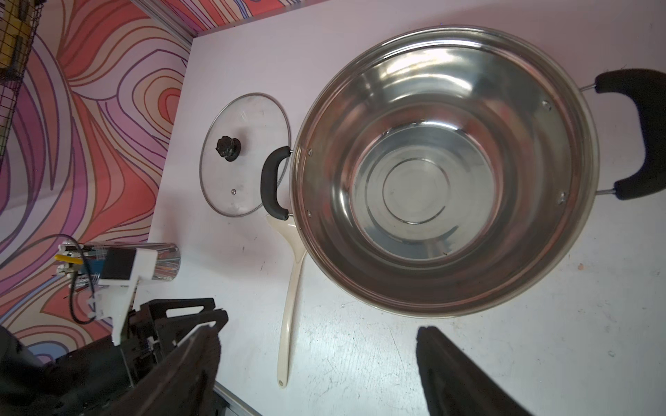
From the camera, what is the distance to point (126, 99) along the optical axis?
22.90 inches

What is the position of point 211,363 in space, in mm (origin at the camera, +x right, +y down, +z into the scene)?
(-43, 57, 91)

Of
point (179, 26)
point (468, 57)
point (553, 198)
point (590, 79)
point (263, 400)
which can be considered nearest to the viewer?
point (553, 198)

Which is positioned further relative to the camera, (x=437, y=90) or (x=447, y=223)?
(x=447, y=223)

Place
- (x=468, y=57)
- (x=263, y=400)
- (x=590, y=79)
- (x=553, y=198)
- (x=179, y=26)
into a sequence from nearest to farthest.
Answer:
(x=553, y=198), (x=468, y=57), (x=590, y=79), (x=263, y=400), (x=179, y=26)

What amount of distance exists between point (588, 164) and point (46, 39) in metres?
0.851

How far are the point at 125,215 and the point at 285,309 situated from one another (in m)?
0.533

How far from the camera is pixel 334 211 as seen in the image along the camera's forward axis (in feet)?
1.048

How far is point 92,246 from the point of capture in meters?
0.416

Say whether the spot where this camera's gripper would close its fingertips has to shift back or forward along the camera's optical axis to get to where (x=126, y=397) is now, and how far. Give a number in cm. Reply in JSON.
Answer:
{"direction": "back", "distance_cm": 3.3}

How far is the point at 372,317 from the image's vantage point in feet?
1.090

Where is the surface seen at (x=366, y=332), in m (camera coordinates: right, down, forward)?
(0.064, 0.167, 0.333)

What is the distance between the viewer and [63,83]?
495 millimetres

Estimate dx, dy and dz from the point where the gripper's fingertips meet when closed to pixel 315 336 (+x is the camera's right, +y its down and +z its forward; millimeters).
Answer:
(-10, 138, 270)

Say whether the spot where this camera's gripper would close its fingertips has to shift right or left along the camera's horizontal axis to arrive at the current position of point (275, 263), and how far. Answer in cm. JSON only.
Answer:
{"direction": "left", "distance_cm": 8.3}

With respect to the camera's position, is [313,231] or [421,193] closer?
[313,231]

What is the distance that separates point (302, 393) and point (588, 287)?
0.381m

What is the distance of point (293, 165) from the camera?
281 millimetres

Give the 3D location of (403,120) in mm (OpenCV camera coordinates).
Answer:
(116, -115, 331)

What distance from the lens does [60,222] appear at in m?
0.524

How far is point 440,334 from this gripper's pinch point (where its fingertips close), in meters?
0.044

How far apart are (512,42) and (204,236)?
55.6cm

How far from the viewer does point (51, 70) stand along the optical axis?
1.567 ft

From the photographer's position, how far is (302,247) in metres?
0.399

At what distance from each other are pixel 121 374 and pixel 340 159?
337 mm

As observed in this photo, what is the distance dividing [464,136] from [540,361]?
25.2 cm

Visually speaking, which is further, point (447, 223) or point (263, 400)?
point (263, 400)
